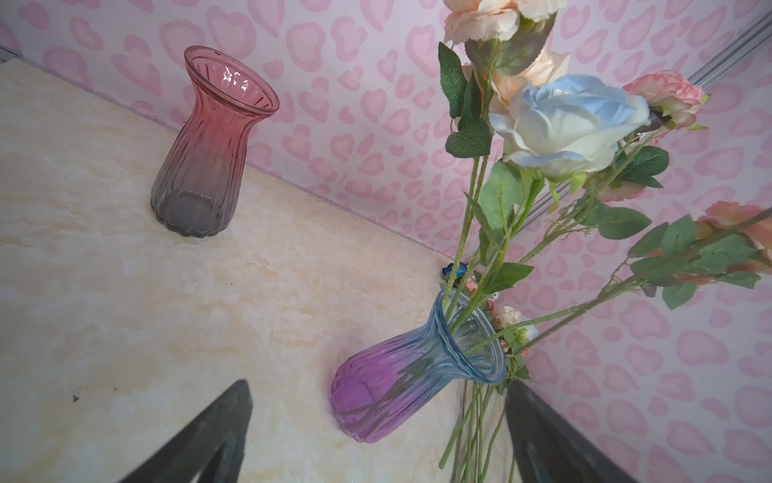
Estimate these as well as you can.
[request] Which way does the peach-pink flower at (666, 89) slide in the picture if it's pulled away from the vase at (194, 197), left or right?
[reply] right
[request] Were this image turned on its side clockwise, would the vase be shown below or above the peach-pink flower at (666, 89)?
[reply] above
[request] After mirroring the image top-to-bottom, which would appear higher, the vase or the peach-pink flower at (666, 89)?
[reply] the vase
